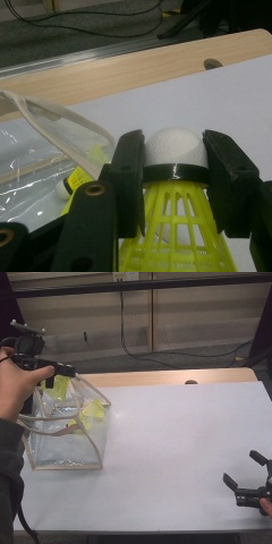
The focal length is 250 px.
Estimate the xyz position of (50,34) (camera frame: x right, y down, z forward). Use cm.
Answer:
(-47.7, -56.8, 139.4)

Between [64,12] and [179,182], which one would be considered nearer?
[179,182]

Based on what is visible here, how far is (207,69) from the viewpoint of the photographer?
545 millimetres

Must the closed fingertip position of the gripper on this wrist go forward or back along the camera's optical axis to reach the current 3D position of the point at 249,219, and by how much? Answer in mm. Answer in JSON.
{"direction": "back", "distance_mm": 38}

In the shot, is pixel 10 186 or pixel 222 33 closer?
pixel 10 186

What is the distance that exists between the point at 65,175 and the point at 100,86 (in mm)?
191

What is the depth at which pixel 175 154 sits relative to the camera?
9.0 cm

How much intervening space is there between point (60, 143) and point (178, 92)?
1.080 ft

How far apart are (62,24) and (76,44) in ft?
0.565

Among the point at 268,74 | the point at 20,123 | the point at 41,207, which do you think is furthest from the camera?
the point at 268,74

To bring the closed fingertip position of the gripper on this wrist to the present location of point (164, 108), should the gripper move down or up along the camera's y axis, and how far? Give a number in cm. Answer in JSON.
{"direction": "up", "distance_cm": 5.7}

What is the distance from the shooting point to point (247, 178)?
2.77 inches

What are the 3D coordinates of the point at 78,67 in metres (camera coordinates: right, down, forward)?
(-0.110, -0.133, 0.480)

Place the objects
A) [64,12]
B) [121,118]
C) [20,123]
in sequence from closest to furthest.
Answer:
[20,123] < [121,118] < [64,12]

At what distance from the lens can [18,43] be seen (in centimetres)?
132.5

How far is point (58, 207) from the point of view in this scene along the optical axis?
1.092 feet

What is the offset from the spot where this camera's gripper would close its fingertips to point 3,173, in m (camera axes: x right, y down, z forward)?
(-0.194, 0.043, 0.227)

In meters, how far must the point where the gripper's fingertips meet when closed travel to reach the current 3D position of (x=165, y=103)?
0.344

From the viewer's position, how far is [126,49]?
1.445 meters

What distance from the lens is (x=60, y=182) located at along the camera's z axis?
335 millimetres

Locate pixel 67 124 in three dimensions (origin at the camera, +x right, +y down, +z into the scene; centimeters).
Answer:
(-7.5, -1.3, 27.3)

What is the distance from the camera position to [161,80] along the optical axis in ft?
1.652

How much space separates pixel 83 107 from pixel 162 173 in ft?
1.127

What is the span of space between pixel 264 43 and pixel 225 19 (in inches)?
43.30

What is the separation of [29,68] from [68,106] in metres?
0.982

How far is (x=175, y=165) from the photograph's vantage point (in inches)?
3.49

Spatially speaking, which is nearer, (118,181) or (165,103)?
(118,181)
